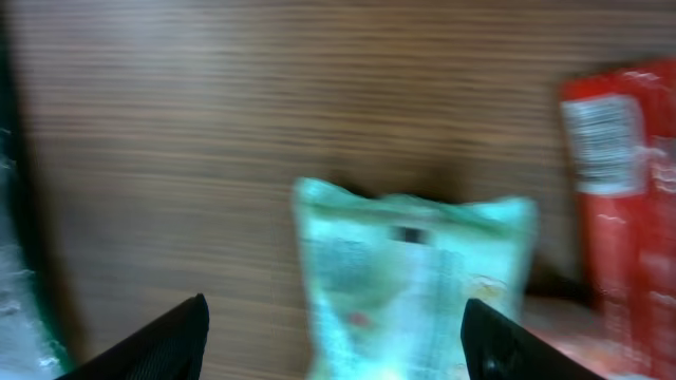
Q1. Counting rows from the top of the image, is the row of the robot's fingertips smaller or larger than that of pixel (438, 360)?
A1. The row number is smaller for the robot's fingertips.

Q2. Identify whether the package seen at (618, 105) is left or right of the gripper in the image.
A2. Confirmed: right.

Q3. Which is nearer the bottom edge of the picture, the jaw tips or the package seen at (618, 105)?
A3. The jaw tips are closer to the bottom edge than the package seen at (618, 105).

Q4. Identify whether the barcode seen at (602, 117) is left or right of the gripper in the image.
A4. Confirmed: right.

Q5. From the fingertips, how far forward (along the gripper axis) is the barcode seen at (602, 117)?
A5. That'd be 4.3 centimeters.

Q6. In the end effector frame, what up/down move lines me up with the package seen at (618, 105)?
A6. Shift 5.0 centimeters up to line up.

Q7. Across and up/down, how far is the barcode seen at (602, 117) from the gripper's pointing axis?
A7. It's 9.0 centimeters right and 4.6 centimeters up.

